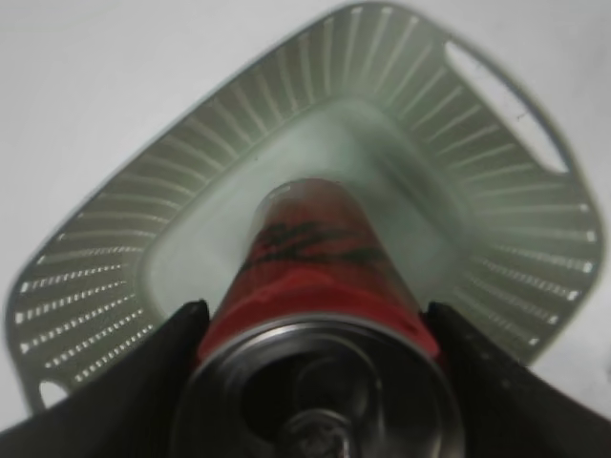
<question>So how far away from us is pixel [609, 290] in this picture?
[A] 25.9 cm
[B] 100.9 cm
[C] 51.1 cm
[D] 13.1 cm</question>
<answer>[A]</answer>
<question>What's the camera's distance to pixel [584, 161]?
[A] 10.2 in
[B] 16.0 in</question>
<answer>[A]</answer>
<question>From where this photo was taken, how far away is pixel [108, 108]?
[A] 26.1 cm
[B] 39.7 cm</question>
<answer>[A]</answer>
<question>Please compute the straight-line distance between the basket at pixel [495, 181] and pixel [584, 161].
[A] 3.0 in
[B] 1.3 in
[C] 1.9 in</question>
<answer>[A]</answer>
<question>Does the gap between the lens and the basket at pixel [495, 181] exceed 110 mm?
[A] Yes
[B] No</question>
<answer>[A]</answer>
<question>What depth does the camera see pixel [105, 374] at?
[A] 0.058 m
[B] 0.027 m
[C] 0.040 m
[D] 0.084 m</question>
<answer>[D]</answer>
